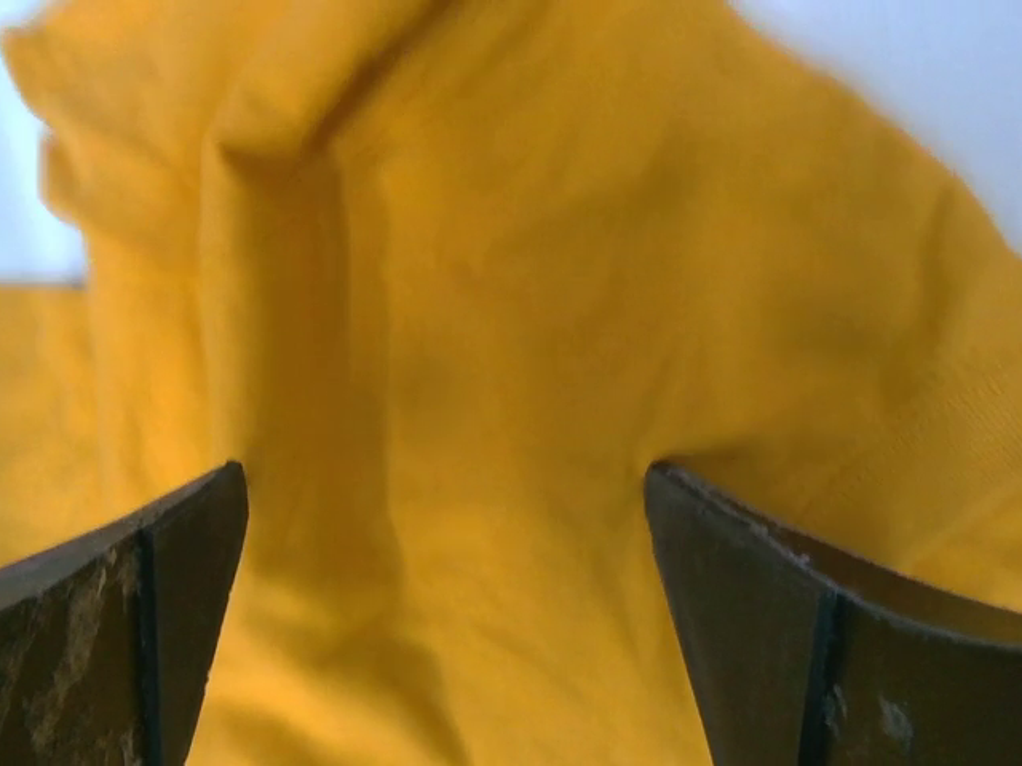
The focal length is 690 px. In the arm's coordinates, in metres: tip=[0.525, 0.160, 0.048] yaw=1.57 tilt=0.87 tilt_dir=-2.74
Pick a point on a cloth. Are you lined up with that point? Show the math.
Cloth: pixel (510, 288)
Spot straight below the gripper: (481, 468)
Error right in the image ≈ 0.007 m
Error up in the image ≈ 0.042 m
Image right, in the arm's axes = (cos(yaw), sin(yaw)) = (cos(1.57), sin(1.57)) = (0.001, 1.000)
Image up, in the arm's axes = (-sin(yaw), cos(yaw)) = (-1.000, 0.001)
Move = error right × image right + error up × image up = 0.007 × (0.001, 1.000) + 0.042 × (-1.000, 0.001) = (-0.042, 0.007) m
Target = tip + move = (0.525, 0.160) + (-0.042, 0.007) = (0.483, 0.167) m
Length of the move = √((-0.042)² + 0.007²) = 0.043 m
Lined up (within 0.02 m)? 0.043 ≥ 0.02, so no
